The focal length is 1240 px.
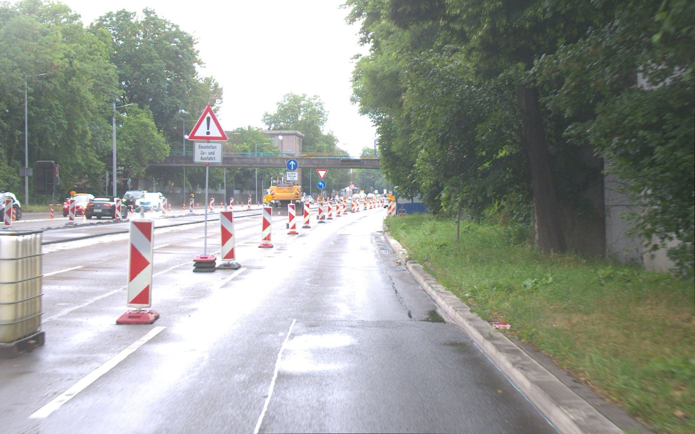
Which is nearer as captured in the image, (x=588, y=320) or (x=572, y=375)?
(x=572, y=375)

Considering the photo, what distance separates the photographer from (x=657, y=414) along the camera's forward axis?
7.75 meters

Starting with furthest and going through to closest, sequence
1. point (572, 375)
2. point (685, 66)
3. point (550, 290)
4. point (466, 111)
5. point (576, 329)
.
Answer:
point (466, 111)
point (550, 290)
point (576, 329)
point (685, 66)
point (572, 375)

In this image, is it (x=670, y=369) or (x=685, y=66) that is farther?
(x=685, y=66)

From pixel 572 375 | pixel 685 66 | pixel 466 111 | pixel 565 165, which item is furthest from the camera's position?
pixel 565 165

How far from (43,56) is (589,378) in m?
72.6

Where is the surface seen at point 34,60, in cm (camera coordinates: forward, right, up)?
(7751, -1939, 946)

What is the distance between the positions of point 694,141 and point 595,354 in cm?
243

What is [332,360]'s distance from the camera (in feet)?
38.3

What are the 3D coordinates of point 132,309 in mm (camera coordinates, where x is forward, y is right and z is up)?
(17141, -2937, -1326)

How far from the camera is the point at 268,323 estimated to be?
15290mm

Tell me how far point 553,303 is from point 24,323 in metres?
6.41

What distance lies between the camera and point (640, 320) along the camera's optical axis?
12.2 metres

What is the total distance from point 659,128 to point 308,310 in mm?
6543

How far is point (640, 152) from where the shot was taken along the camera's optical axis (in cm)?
1212

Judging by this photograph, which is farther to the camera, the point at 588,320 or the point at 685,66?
the point at 588,320

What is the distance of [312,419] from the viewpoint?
28.7 ft

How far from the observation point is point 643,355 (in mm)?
9907

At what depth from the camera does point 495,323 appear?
1394 cm

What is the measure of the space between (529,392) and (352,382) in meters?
1.56

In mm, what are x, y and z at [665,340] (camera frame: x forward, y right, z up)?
(10747, 2772, -1102)

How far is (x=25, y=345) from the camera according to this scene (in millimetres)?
11763

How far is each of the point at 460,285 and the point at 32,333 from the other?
8.55 m
